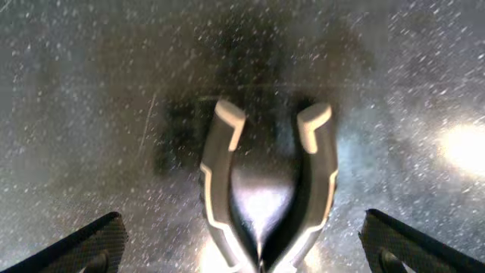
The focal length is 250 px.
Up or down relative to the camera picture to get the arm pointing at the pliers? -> In this camera frame, the fingers aim at the pliers once they move up.
